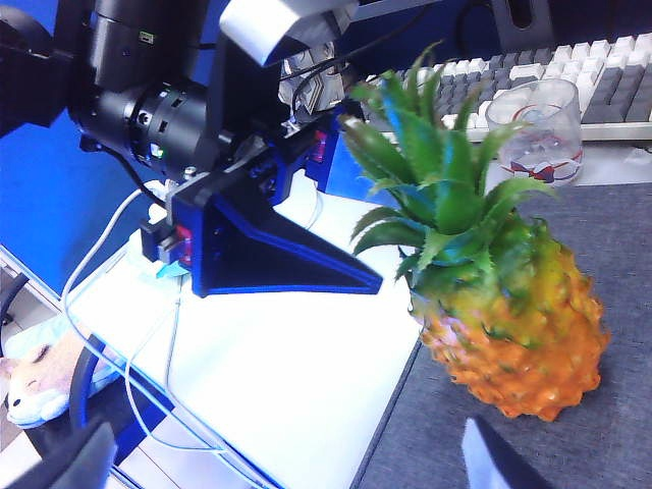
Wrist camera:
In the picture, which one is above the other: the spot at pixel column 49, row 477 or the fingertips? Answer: In the picture, the fingertips are above the spot at pixel column 49, row 477.
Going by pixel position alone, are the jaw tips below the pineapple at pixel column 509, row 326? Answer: Yes.
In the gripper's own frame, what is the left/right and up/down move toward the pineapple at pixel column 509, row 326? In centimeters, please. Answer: You'd move 9.1 cm right and 6.8 cm down.
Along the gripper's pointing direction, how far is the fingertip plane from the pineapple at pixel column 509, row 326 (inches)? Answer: About 4.2 in.
